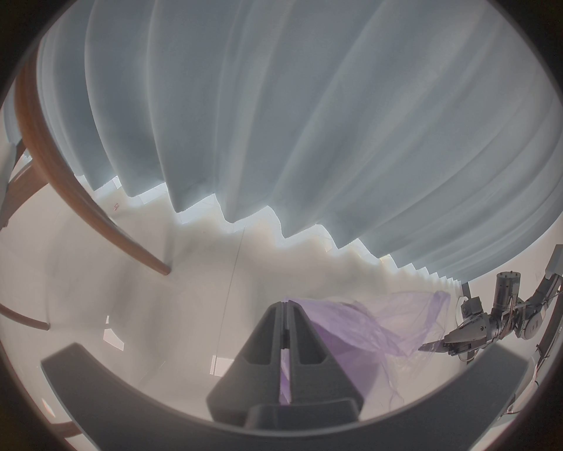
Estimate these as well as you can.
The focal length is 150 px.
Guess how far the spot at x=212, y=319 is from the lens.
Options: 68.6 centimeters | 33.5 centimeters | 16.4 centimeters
33.5 centimeters
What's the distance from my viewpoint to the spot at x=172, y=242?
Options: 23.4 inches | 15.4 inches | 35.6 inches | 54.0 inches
15.4 inches
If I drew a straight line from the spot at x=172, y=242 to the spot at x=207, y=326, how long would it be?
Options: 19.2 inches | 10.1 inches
10.1 inches
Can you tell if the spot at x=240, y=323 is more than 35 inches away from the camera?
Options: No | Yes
No
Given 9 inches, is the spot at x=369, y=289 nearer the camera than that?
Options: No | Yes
No
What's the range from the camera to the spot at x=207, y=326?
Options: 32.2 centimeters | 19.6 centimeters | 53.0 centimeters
32.2 centimeters
